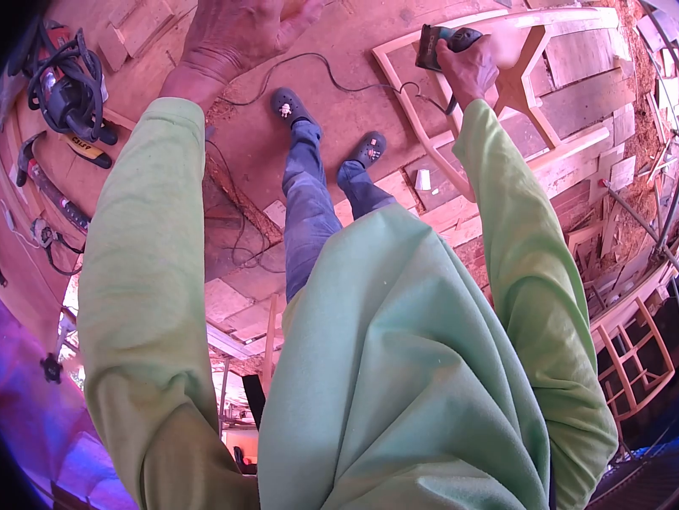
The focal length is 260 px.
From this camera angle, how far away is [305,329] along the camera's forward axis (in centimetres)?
16.7

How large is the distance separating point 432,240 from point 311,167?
699 mm

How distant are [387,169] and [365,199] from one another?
385 millimetres

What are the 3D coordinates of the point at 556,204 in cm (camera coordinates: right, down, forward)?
(163.4, -38.4, 144.6)

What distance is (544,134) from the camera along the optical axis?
0.629m

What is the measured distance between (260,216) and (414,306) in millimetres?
1317

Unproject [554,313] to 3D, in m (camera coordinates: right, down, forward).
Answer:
(0.189, 0.054, 0.169)

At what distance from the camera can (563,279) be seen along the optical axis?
18.0cm

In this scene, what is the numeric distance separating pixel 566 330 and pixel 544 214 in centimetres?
12.3

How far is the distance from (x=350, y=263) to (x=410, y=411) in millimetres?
124

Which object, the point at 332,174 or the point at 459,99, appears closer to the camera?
the point at 459,99

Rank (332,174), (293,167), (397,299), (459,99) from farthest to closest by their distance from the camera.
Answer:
(332,174) > (293,167) > (459,99) > (397,299)

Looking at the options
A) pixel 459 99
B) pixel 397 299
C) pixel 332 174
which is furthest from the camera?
pixel 332 174

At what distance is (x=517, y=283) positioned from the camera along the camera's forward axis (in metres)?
0.212

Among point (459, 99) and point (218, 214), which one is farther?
point (218, 214)

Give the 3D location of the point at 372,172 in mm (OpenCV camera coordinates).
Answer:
(157, -397, 1208)

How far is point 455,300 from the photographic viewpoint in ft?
0.555

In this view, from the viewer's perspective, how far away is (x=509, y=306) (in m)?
0.224

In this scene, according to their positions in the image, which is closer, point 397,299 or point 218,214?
point 397,299

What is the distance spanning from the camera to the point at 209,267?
1.645 m

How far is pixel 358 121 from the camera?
1045mm

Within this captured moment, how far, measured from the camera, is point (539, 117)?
2.043 feet

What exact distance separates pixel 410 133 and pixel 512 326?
110.3 centimetres
